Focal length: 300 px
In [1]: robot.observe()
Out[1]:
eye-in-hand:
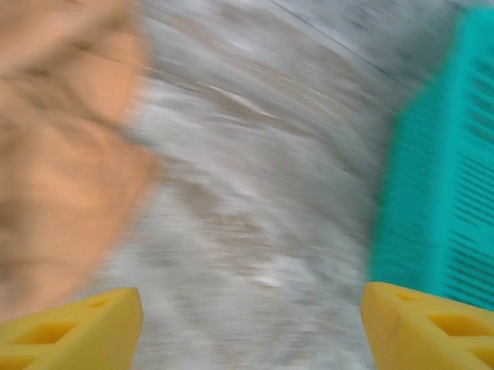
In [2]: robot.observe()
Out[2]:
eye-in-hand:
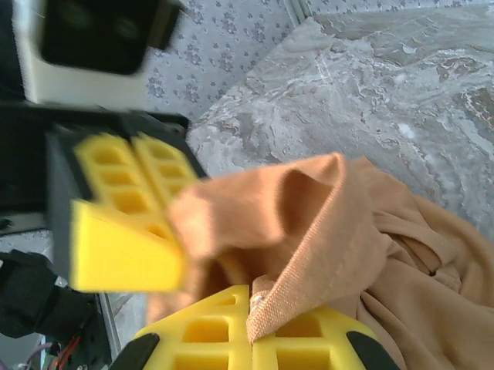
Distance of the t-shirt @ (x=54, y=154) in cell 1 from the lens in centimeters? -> 21.7
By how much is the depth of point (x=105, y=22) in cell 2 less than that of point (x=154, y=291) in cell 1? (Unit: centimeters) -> 10.0
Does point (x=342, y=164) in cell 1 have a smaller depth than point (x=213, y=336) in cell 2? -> Nope
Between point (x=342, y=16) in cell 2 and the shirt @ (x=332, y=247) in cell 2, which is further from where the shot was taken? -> point (x=342, y=16) in cell 2
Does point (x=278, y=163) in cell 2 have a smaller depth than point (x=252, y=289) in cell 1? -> Nope
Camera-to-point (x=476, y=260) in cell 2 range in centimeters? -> 21.9
